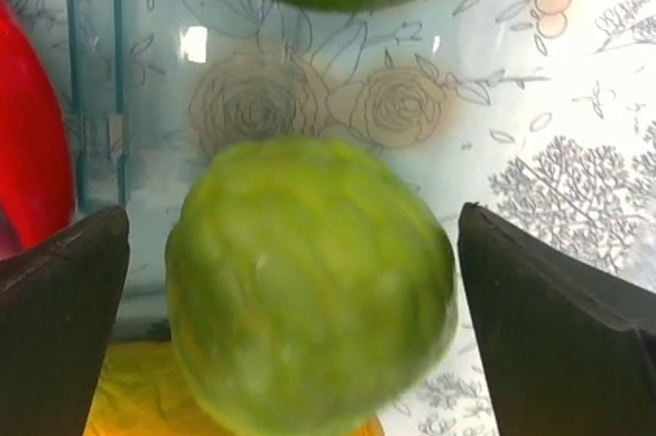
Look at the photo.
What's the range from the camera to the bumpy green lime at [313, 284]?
11.5 cm.
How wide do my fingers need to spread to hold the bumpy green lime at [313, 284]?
6.2 cm.
